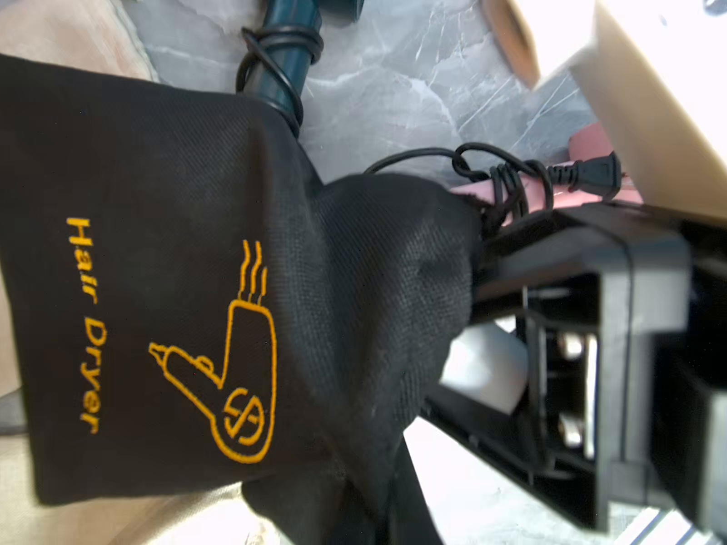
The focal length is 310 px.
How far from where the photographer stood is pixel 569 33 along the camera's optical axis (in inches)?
2.75

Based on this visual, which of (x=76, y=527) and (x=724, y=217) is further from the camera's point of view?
(x=76, y=527)

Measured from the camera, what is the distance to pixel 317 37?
0.191 meters

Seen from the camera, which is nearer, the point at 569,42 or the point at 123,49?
the point at 569,42

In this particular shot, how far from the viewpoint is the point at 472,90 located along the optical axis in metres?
0.238

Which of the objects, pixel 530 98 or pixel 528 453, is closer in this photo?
pixel 528 453

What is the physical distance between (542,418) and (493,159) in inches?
8.38

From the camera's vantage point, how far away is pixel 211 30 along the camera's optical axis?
0.734 feet

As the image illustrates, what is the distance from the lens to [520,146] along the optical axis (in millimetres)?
240

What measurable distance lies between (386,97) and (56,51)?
21.7 cm

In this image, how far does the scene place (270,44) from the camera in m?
0.182

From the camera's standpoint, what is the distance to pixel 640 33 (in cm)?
6.2

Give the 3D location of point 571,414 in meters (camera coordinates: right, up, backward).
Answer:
(0.048, -0.031, -0.068)

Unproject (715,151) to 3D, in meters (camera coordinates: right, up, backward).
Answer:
(0.071, 0.023, -0.057)

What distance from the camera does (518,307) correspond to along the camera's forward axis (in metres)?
0.066

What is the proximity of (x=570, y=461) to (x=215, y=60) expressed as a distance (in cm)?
28.4

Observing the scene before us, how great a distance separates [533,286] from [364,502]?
56 mm

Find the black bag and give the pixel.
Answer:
(155, 282)
